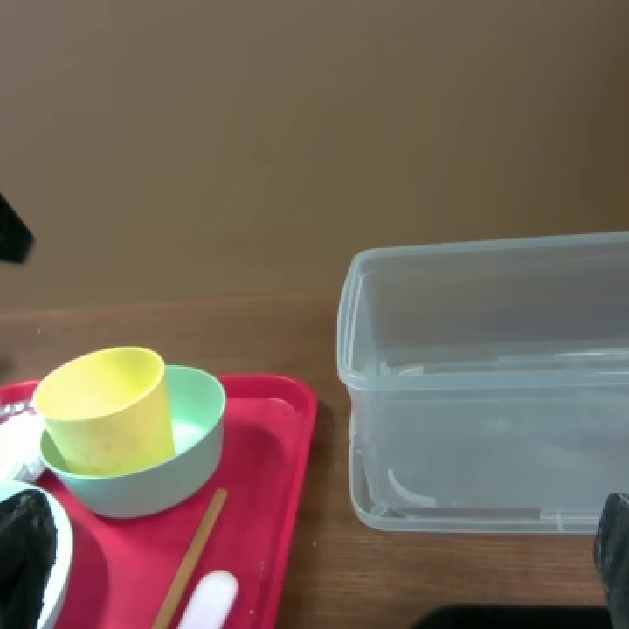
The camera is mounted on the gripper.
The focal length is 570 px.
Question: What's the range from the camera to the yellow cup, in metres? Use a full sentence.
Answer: The yellow cup lies at roughly 0.307 m from the camera.

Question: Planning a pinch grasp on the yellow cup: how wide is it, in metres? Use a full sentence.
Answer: To grasp the yellow cup, the gripper must open about 0.065 m.

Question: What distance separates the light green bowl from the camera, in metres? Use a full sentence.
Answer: In this image, the depth of the light green bowl is roughly 0.325 m.

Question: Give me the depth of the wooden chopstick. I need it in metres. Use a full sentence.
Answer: The camera is separated from the wooden chopstick by 0.312 m.

